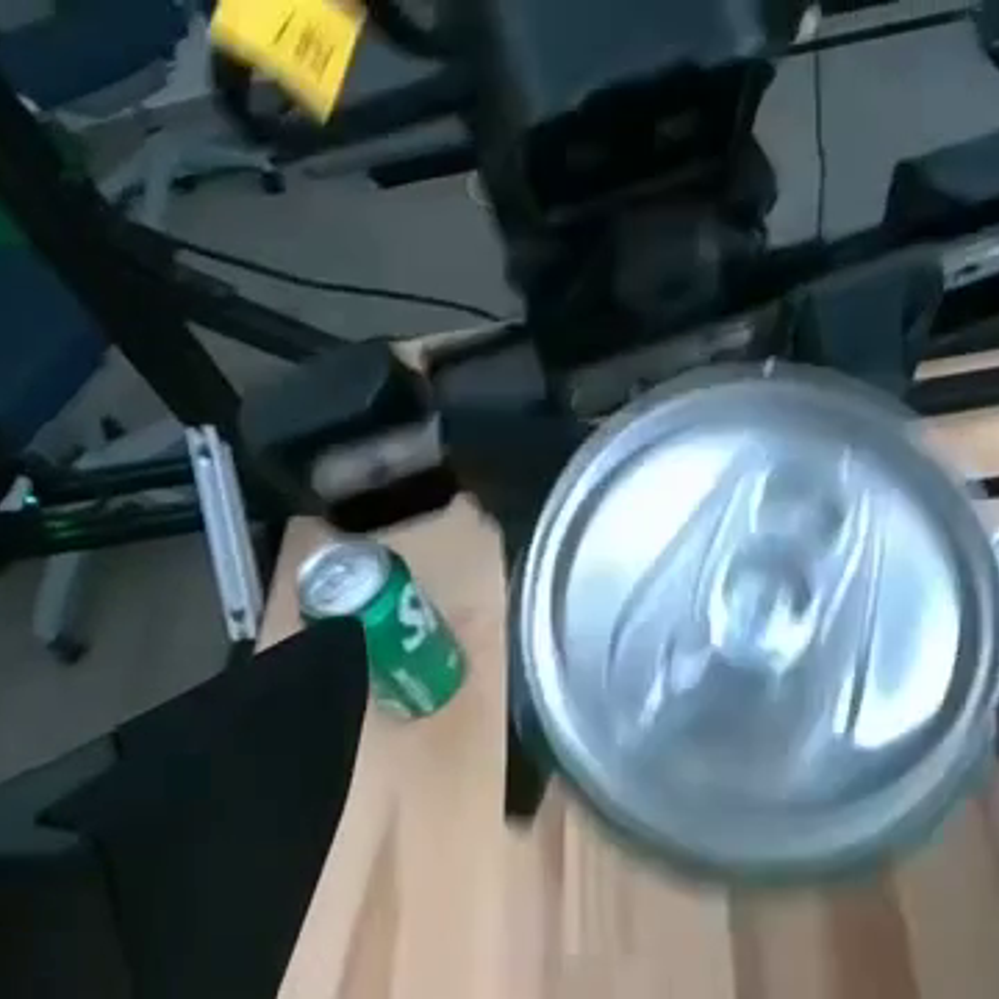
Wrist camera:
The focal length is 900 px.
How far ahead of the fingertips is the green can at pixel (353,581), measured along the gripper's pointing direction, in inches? Roughly 13.7 inches ahead of the tips.
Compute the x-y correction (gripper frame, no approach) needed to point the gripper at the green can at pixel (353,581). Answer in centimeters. Shift 16.1 centimeters to the left and 15.9 centimeters down.
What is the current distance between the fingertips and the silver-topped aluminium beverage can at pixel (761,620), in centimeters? I'd put it at 1.3 centimeters.
